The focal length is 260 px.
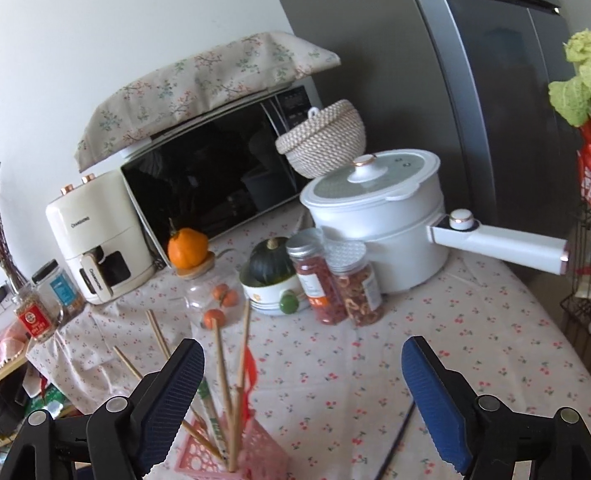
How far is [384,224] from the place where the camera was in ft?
1.364

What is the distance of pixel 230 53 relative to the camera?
564 millimetres

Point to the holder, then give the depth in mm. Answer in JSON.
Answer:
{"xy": [241, 465], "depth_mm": 209}

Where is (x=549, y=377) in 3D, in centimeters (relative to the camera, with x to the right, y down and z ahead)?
(29.2, 15.4, 23.4)

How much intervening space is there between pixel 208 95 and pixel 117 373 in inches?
28.43

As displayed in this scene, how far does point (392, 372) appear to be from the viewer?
1.168ft

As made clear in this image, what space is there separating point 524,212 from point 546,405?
0.564 metres

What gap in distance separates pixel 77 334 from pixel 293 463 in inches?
25.81

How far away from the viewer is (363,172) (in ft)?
1.569

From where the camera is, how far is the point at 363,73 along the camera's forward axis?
28.34 inches

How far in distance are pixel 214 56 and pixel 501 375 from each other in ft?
2.447

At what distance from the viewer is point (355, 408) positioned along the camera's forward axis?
330 millimetres

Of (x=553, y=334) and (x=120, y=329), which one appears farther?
(x=120, y=329)

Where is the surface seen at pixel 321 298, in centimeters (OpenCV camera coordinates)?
(3.9, 8.9, 46.1)

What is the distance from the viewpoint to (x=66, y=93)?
2.284 feet

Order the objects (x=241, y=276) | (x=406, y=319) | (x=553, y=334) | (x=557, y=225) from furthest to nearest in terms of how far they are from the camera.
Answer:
(x=557, y=225) > (x=241, y=276) > (x=406, y=319) > (x=553, y=334)

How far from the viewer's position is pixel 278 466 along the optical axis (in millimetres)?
264

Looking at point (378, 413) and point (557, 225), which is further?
point (557, 225)
